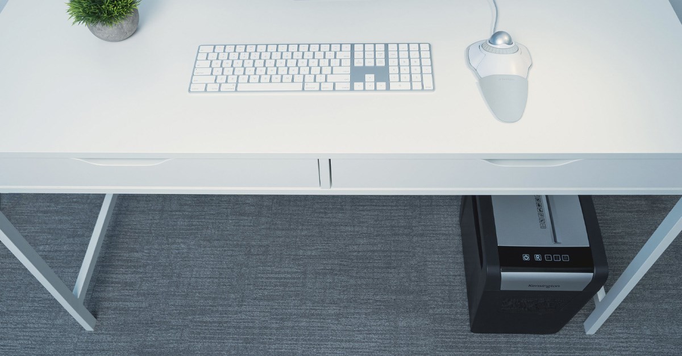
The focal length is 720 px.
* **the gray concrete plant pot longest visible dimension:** 0.10m.
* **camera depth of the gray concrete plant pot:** 1.43m.
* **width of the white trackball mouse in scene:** 0.10m.
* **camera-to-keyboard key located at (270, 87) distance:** 1.36m.
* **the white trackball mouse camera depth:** 1.35m.
